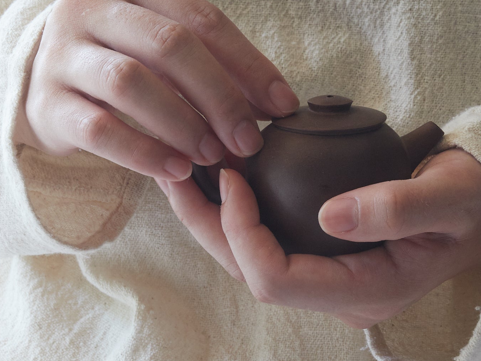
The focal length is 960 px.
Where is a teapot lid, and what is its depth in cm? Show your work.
Pixel: (330, 117)
Opposite edges: (272, 120), (384, 116)
Apparent span = sqrt((384 - 272)^2 + (120 - 116)^2) = 112 px
Actual span ≈ 5.1 cm
Depth = focal length * actual span / apparent span = 960 * 5.1 / 112 = 43.7 cm
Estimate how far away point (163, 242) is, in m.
0.540
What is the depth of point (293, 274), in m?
0.414
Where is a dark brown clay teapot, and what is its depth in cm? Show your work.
Pixel: (323, 168)
Opposite edges: (212, 200), (432, 122)
Apparent span = sqrt((432 - 212)^2 + (200 - 122)^2) = 233 px
Actual span ≈ 10.5 cm
Depth = focal length * actual span / apparent span = 960 * 10.5 / 233 = 43.3 cm
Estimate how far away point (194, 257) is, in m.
0.542
